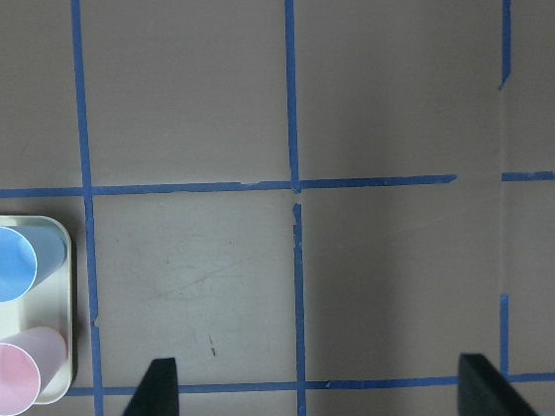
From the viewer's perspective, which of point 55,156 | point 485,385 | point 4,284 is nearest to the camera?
point 485,385

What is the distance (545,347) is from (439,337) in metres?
0.128

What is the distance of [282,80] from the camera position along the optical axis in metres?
0.520

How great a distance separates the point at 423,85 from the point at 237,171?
23.4 centimetres

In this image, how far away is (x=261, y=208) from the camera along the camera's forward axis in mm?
533

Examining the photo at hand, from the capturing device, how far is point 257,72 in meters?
0.519

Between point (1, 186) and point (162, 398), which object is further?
point (1, 186)

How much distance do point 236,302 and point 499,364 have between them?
1.056 ft

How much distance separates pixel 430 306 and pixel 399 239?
88mm

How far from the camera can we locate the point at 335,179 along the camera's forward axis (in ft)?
1.738

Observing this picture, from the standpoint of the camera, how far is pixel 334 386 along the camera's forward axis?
0.550m

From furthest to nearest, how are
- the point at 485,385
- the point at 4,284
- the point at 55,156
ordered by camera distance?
the point at 55,156 > the point at 4,284 > the point at 485,385

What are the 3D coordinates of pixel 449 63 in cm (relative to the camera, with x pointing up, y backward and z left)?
(16.4, -51.8, -19.5)

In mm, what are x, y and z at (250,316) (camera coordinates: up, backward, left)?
(-128, -544, 32)

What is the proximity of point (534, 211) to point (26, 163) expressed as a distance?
1.938ft

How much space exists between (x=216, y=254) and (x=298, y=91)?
0.689 ft

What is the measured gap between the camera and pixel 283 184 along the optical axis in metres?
0.530

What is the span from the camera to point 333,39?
1.692 feet

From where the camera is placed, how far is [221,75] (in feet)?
1.705

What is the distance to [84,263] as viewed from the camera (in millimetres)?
540

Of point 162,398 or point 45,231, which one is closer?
point 162,398

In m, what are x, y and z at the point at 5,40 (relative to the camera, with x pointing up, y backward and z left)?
(0.190, -0.516, 0.308)

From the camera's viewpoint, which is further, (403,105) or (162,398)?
(403,105)
